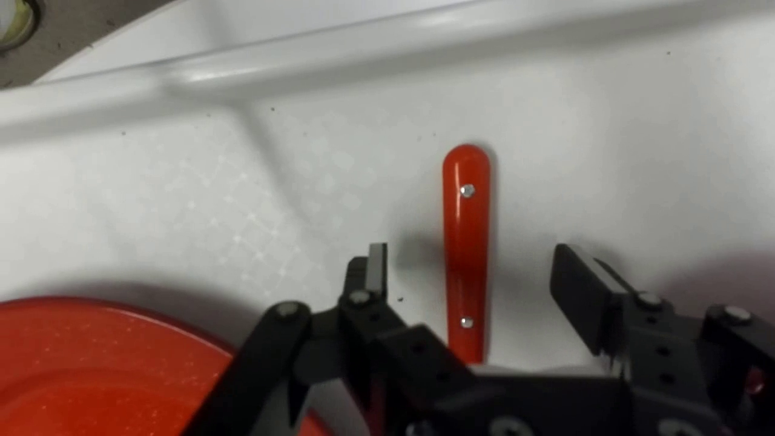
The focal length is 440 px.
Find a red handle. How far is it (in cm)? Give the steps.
Pixel: (465, 242)
Edges: (444, 254), (488, 254)
Apparent size = 488 − 444 = 44 px
Real size ≈ 1.7 cm
Depth = focal length × real size ÷ apparent size = 440 × 1.7 ÷ 44 = 17.0 cm
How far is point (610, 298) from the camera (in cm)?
13.0
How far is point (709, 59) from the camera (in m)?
0.16
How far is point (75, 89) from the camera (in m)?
0.15
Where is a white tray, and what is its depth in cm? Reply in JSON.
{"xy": [605, 152], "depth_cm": 17.1}
